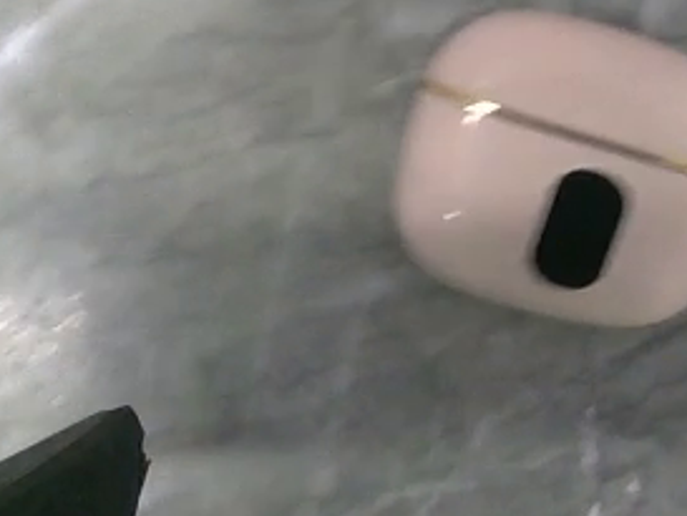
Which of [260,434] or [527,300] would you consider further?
[260,434]

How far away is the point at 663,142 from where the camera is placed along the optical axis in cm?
14.1

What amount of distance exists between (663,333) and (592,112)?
0.178 ft

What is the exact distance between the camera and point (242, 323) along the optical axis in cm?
17.2

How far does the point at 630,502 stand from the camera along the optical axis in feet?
0.603

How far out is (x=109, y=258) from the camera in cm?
16.9

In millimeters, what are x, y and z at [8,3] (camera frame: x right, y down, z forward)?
(-50, -38, 158)

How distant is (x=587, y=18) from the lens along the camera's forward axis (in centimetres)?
15.9

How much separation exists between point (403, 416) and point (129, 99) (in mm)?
71

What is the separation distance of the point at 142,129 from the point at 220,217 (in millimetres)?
18

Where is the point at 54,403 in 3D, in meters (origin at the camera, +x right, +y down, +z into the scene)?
(-0.050, 0.026, 0.176)

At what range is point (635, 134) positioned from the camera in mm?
140

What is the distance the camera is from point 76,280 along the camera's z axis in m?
0.170

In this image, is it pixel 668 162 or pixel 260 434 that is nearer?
pixel 668 162

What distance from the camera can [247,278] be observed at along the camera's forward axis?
17.0 centimetres

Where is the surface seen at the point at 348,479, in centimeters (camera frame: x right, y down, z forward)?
(0.1, 4.1, 18.1)

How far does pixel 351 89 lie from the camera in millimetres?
162

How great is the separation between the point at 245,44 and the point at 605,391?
88 millimetres

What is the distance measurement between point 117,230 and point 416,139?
0.175 feet

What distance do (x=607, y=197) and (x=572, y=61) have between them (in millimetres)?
20
